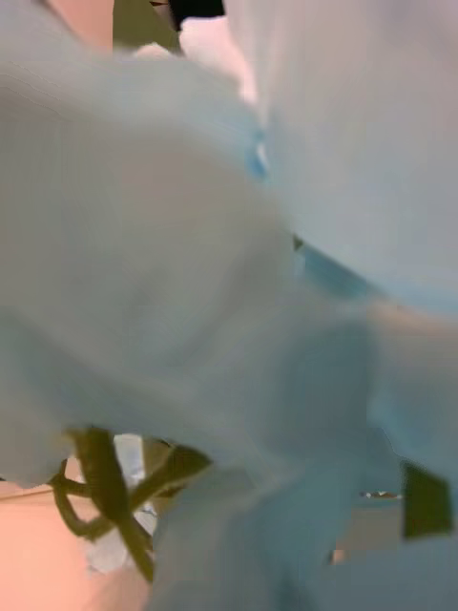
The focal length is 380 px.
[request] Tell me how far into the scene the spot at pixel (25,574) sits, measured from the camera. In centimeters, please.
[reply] approximately 38.3cm
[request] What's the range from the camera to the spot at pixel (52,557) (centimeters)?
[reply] approximately 38.8cm
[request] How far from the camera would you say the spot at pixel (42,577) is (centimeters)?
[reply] approximately 37.8cm
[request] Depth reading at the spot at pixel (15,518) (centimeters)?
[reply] approximately 41.9cm
